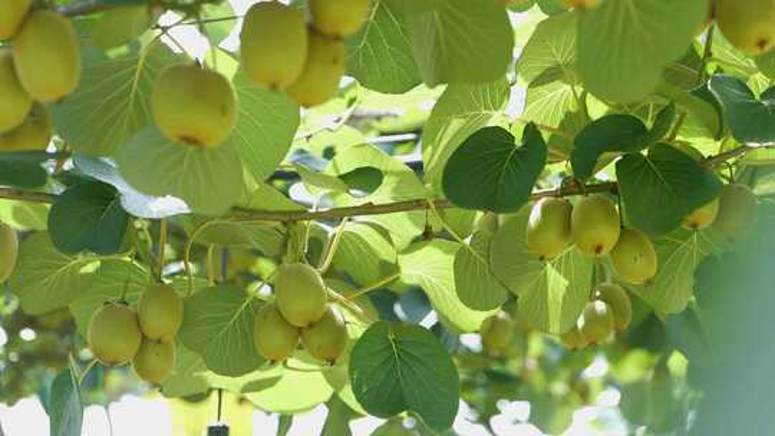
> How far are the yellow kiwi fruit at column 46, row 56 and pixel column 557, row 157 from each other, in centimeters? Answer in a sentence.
Measured point to point, the yellow kiwi fruit at column 46, row 56 and pixel column 557, row 157 are 62.8 cm apart.
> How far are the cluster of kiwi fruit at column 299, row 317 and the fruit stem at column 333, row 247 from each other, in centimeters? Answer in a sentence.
Measured point to point, the cluster of kiwi fruit at column 299, row 317 and the fruit stem at column 333, row 247 are 20.7 cm apart.
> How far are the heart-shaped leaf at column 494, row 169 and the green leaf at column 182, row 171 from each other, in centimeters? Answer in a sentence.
Measured point to point, the heart-shaped leaf at column 494, row 169 and the green leaf at column 182, row 171 are 32.9 cm apart.
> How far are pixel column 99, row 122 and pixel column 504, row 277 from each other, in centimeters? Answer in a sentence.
Measured point to point, pixel column 99, row 122 and pixel column 504, row 277 are 47.4 cm apart.
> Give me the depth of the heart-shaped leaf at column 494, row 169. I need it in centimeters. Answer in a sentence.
Looking through the camera, the heart-shaped leaf at column 494, row 169 is about 159.5 cm away.
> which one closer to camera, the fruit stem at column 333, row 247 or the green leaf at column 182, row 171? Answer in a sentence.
In this photo, of the fruit stem at column 333, row 247 and the green leaf at column 182, row 171, the one closer to the camera is the green leaf.
